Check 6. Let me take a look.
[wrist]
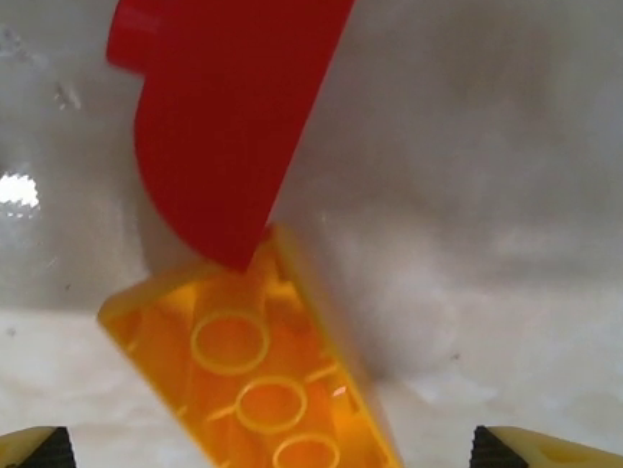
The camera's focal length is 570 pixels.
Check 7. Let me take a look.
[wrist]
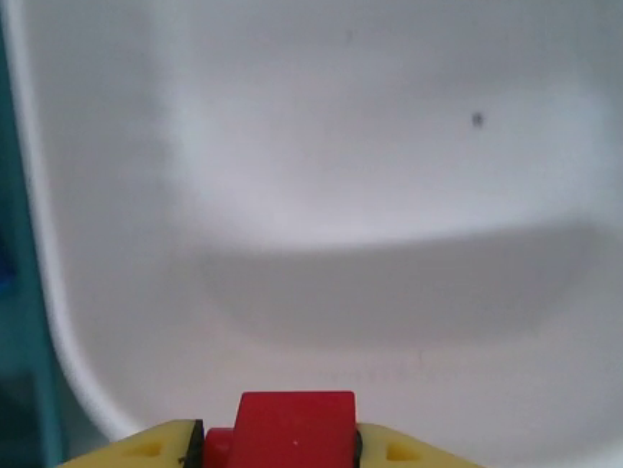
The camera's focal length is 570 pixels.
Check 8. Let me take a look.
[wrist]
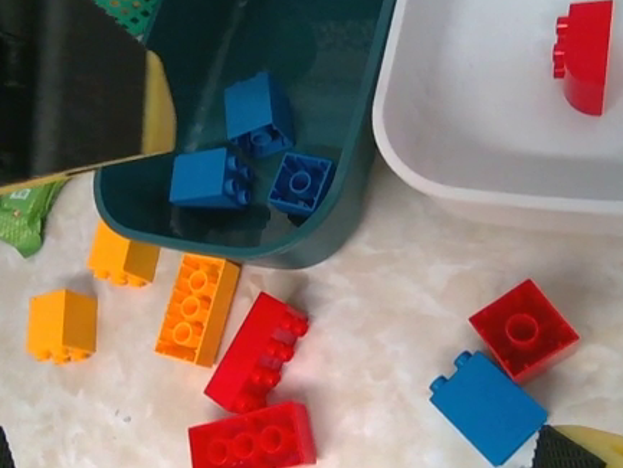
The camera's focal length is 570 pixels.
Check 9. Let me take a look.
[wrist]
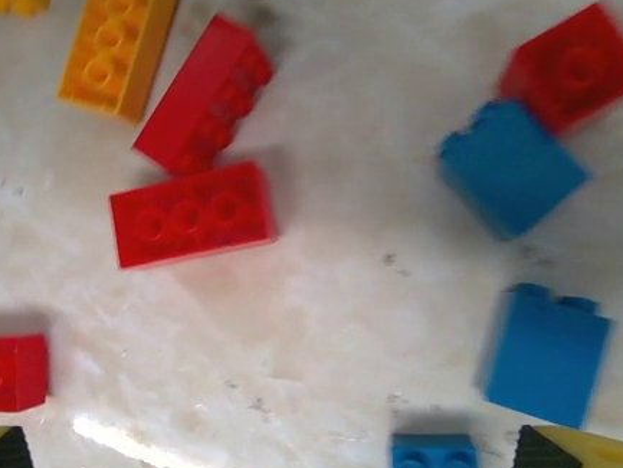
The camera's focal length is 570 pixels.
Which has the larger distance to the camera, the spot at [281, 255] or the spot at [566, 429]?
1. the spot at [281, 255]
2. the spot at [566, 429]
1
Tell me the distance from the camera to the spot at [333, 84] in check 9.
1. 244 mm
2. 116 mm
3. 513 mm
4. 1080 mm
1
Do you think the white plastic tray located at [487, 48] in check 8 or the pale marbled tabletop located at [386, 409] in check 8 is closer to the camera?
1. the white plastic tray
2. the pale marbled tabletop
2
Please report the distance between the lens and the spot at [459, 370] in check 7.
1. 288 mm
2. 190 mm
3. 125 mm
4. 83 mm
2
